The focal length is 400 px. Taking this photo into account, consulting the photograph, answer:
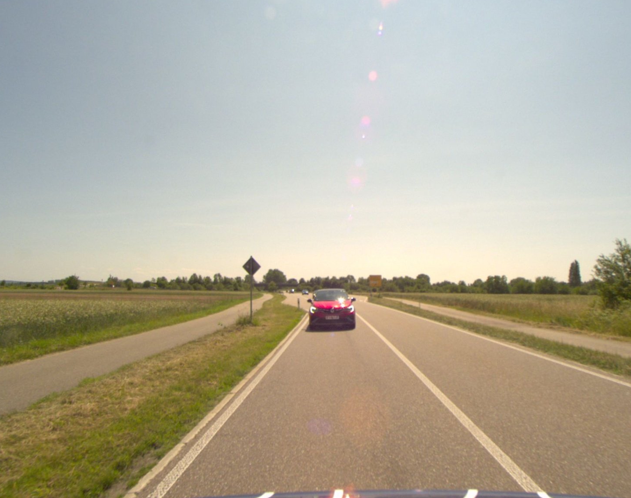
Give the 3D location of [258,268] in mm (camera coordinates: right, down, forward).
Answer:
(-2307, 877, 16651)

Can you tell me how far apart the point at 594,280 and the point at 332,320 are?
18300mm

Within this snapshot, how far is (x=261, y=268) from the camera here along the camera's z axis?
1658 centimetres

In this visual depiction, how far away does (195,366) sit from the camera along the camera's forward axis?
875 cm

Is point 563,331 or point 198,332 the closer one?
point 198,332

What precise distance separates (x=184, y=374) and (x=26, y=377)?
11.3ft

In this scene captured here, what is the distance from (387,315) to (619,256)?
14671mm

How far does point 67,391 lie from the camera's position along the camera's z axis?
723 centimetres

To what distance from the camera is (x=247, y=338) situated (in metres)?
13.7

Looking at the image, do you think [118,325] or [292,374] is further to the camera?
[118,325]

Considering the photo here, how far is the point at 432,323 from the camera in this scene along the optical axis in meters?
17.0

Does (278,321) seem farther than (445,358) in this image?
Yes

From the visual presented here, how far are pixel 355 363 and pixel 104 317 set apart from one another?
12.1 metres

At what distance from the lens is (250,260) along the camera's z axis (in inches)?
659

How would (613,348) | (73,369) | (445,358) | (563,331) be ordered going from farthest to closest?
(563,331) → (613,348) → (73,369) → (445,358)

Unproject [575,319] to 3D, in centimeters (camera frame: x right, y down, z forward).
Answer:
(1326, 356, 1906)

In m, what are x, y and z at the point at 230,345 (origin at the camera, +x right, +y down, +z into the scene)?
(-2.55, 2.96, 11.99)

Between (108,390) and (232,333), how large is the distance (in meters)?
8.32

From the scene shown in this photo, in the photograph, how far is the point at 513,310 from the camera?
26695 mm

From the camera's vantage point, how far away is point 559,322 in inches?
784

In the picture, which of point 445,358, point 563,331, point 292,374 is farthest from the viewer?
point 563,331

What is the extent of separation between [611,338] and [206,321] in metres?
19.2

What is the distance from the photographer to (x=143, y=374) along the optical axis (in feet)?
26.1
